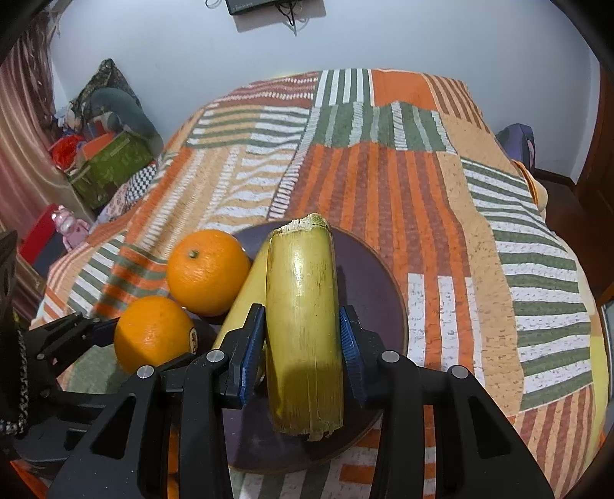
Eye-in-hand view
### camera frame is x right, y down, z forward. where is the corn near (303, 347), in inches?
(0.1, 1.6, 3.9)

